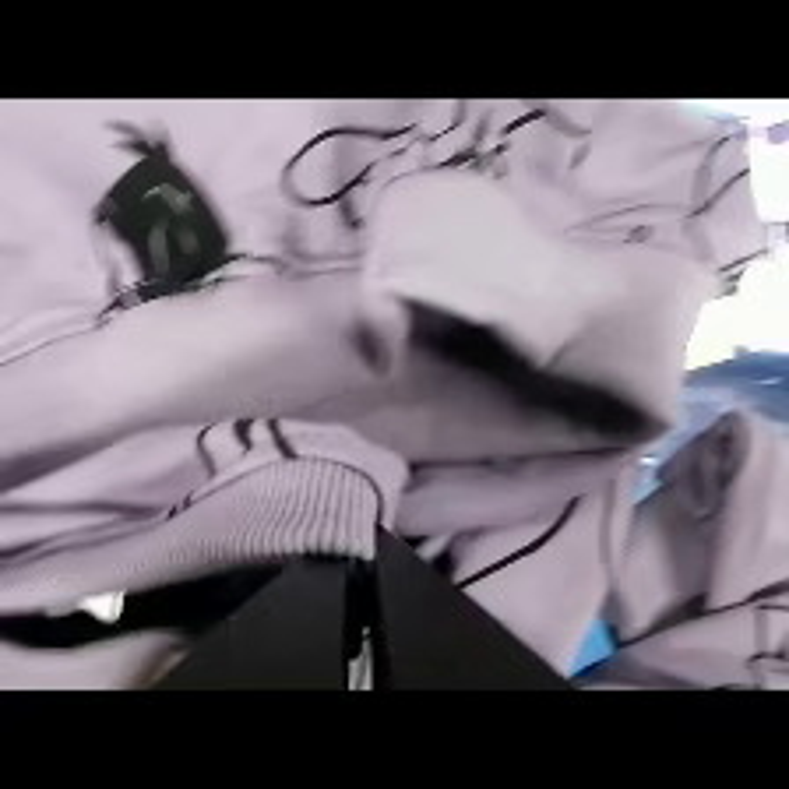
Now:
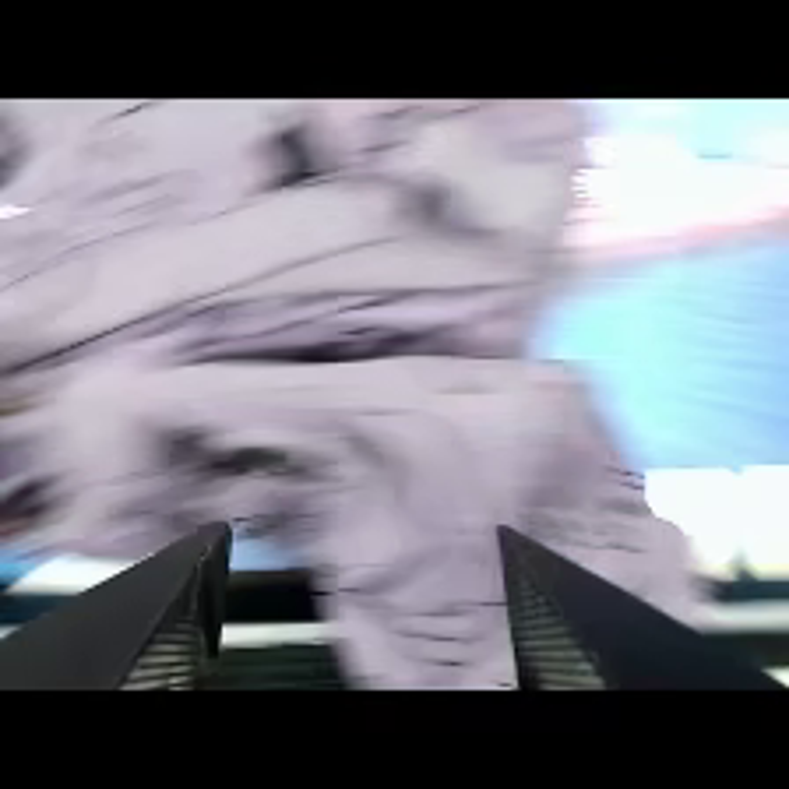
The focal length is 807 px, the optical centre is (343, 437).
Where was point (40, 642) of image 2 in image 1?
on the gripper
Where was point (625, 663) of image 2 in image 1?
on the gripper
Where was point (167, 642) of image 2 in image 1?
on the gripper
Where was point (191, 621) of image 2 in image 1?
on the gripper
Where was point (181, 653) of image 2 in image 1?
on the gripper
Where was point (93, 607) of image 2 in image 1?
on the gripper
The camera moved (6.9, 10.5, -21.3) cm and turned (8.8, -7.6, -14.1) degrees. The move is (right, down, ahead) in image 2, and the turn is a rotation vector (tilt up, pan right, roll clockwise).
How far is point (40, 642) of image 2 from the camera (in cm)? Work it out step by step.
Same point in image 1: it moves with the camera, so can't triangulate
Depth by eye ≈ 13.2 cm
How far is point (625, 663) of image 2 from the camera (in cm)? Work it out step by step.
Same point in image 1: it moves with the camera, so can't triangulate
Depth by eye ≈ 12.9 cm
